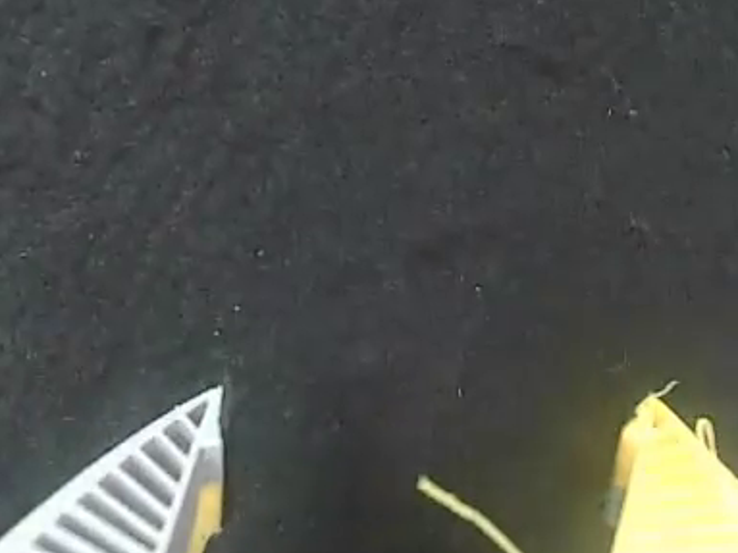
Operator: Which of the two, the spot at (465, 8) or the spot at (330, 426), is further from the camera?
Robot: When the spot at (465, 8) and the spot at (330, 426) are compared by camera distance, the farther is the spot at (465, 8).
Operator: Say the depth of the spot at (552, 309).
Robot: The distance between the lens and the spot at (552, 309) is 0.199 m.
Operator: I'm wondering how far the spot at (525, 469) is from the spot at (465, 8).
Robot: The spot at (465, 8) and the spot at (525, 469) are 0.110 m apart.
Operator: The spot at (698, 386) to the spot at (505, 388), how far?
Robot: Measured in 3D, the distance from the spot at (698, 386) to the spot at (505, 388) is 0.046 m.
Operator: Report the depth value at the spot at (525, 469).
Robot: The spot at (525, 469) sits 0.188 m from the camera.
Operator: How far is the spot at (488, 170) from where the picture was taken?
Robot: Relative to the camera, the spot at (488, 170) sits at a depth of 0.205 m.
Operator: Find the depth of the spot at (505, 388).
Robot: In this image, the depth of the spot at (505, 388) is roughly 0.191 m.
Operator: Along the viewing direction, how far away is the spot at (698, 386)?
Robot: The depth of the spot at (698, 386) is 0.203 m.
